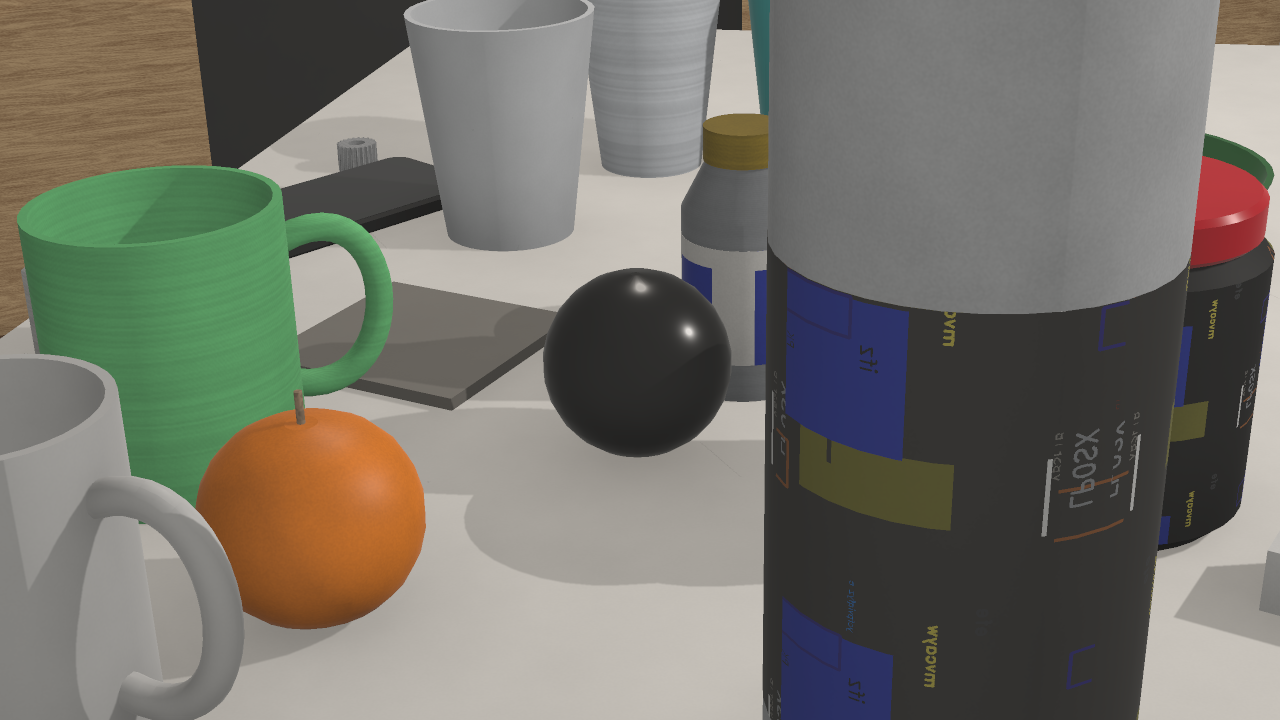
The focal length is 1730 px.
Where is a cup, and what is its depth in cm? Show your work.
Position in the image: (504, 114)
Edge pixels: (426, 125), (582, 125)
Apparent size = 582 - 426 = 156 px
Real size ≈ 7.2 cm
Depth = focal length · real size / apparent size = 1730 · 7.2 / 156 = 79.8 cm
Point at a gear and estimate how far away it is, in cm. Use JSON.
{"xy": [356, 152], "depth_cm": 92.8}
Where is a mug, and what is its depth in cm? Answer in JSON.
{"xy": [188, 303], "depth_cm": 55.3}
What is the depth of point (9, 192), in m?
3.11
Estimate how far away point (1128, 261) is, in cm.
33.0
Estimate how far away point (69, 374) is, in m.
0.45
